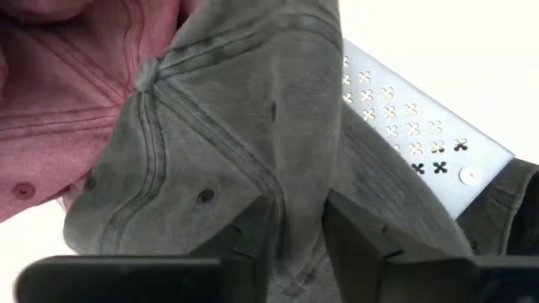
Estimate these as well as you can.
If we moved the perforated metal rack near column 404, row 110 instead of the camera, which way sideways would it need to go to be horizontally centred in the photo? Left
If the perforated metal rack near column 404, row 110 stays put, which way does the dark grey hat near column 228, row 126 go to reach it, right or left? Right
To reach the perforated metal rack near column 404, row 110, does the gripper need to move down or up in the image? Up
